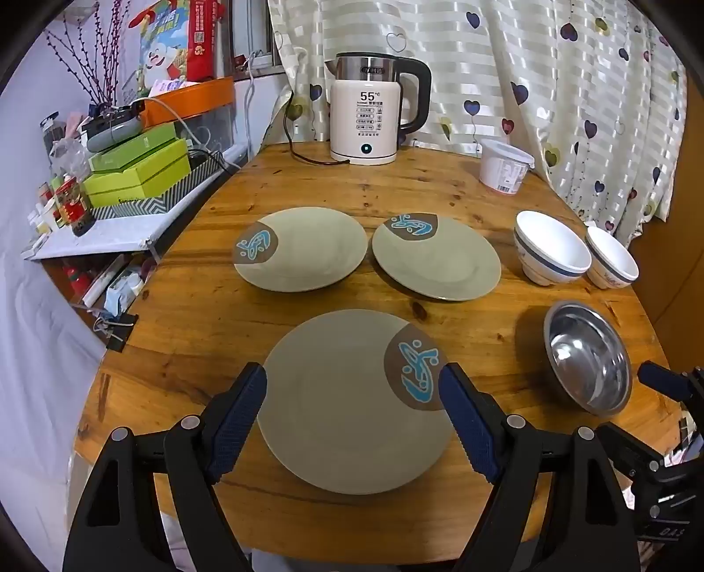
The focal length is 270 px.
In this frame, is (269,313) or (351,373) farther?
(269,313)

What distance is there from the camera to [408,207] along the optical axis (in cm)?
38.2

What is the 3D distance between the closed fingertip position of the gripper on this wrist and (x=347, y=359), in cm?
8.5

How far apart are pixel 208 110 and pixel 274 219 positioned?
440 mm

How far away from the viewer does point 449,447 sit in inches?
6.58

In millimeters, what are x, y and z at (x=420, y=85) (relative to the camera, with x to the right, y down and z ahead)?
(145, -433, 421)

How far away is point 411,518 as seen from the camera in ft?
0.436

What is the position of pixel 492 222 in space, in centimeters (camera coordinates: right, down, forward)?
(22.2, -11.3, 37.0)

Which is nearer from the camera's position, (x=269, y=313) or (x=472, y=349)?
(x=472, y=349)

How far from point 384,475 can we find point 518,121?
0.829 metres

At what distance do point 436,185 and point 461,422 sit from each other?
453 millimetres

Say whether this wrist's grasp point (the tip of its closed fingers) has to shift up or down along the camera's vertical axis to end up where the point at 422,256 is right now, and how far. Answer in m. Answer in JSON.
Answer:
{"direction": "up", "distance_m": 0.078}

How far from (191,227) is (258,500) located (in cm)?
37.1

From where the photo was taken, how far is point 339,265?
275 mm

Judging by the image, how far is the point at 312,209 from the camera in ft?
1.111

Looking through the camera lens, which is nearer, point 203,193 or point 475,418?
point 475,418

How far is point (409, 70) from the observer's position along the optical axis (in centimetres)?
39.7

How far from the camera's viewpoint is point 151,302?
254 mm

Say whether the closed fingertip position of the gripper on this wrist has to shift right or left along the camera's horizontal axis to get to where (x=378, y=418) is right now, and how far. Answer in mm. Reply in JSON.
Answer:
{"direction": "right", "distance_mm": 21}

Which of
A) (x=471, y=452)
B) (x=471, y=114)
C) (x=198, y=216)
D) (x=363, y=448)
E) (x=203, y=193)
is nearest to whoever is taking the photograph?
(x=471, y=452)

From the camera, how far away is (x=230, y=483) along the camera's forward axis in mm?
145

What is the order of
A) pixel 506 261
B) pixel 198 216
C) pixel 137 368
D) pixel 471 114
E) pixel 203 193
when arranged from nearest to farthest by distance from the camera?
pixel 137 368, pixel 506 261, pixel 198 216, pixel 203 193, pixel 471 114

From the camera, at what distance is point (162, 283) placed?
10.82 inches

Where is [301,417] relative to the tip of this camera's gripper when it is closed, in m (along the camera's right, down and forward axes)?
(-0.035, 0.053, 0.047)

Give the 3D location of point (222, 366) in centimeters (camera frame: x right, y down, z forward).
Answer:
(-10.9, 6.2, 20.9)

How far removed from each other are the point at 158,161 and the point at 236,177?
17.0 centimetres

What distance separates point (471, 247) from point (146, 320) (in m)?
0.388
